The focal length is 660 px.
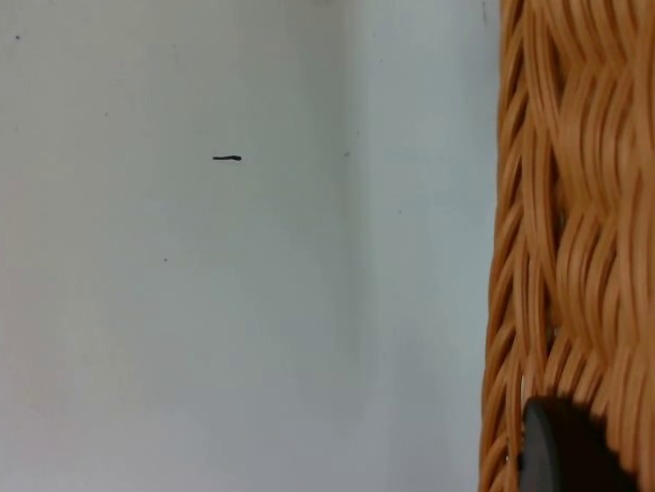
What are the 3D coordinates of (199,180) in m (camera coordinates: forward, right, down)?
(0.311, -0.060, -0.031)

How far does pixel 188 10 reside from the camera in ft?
0.997

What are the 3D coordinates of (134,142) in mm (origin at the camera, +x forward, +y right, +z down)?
(295, -85, -46)

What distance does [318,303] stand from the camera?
0.348m

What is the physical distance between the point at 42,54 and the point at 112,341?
0.408 ft

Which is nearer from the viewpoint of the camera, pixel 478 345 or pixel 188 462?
pixel 188 462

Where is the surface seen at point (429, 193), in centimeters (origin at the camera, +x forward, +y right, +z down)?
(38.1, 5.9, -3.0)

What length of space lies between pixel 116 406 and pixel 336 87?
0.191 meters

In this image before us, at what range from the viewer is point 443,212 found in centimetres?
38.7

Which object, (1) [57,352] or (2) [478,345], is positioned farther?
(2) [478,345]

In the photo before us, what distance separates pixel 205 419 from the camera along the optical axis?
31.9 centimetres

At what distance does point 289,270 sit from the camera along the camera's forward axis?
0.338 m

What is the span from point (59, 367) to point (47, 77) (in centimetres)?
12.1

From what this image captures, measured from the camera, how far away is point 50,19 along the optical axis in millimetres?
276

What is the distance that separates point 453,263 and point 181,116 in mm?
182

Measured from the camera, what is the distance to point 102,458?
0.969 ft

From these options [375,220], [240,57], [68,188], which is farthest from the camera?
[375,220]

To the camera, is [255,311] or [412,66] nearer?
[255,311]

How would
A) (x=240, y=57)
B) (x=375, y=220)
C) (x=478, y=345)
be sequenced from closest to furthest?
(x=240, y=57) < (x=375, y=220) < (x=478, y=345)

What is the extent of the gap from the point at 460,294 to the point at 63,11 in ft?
0.843

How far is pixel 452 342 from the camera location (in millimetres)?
396

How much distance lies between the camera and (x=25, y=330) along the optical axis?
27.7 centimetres

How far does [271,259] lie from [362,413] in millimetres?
104
